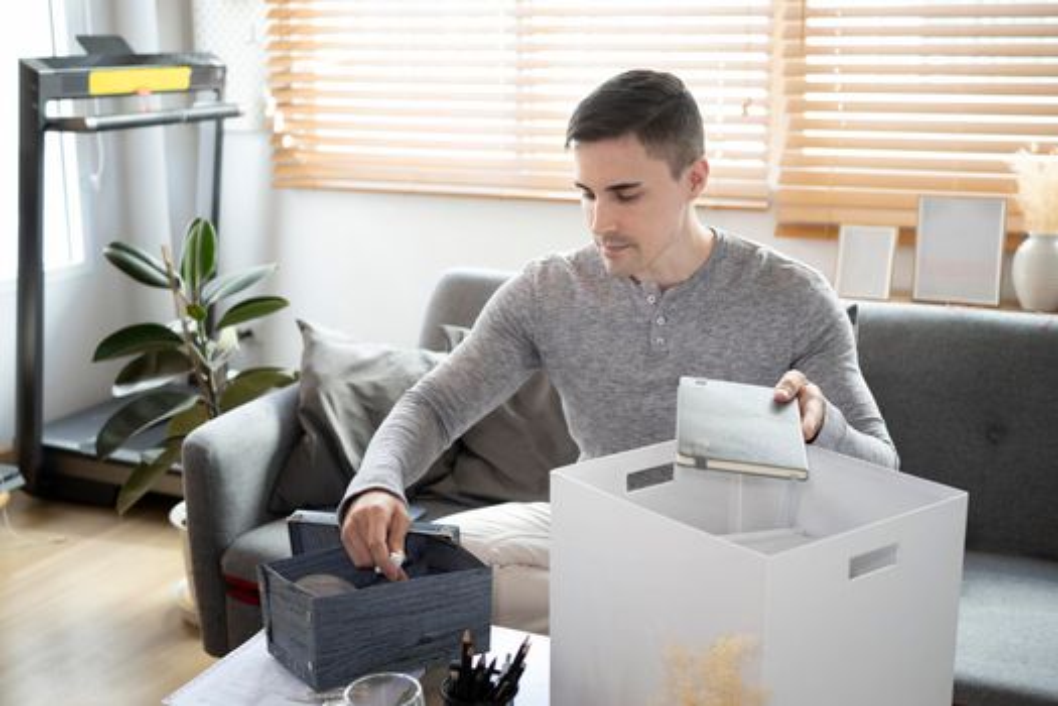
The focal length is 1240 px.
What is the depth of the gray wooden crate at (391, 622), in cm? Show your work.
Opposite edges: (265, 631), (492, 590)
Actual size ≈ 21.8 cm
Size in the image = sqrt((492 - 265)^2 + (631 - 590)^2) = 231 px
Depth = focal length * actual size / size in the image = 1240 * 21.8 / 231 = 117.0 cm
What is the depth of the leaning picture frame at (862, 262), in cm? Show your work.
Opposite edges: (866, 225), (866, 299)
Actual size ≈ 16.3 cm
Size in the image = 299 - 225 = 74 px
Depth = focal length * actual size / size in the image = 1240 * 16.3 / 74 = 273.1 cm
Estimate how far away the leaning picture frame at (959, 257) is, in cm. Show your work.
Opposite edges: (959, 196), (959, 304)
Actual size ≈ 22.8 cm
Size in the image = 304 - 196 = 108 px
Depth = focal length * actual size / size in the image = 1240 * 22.8 / 108 = 261.8 cm
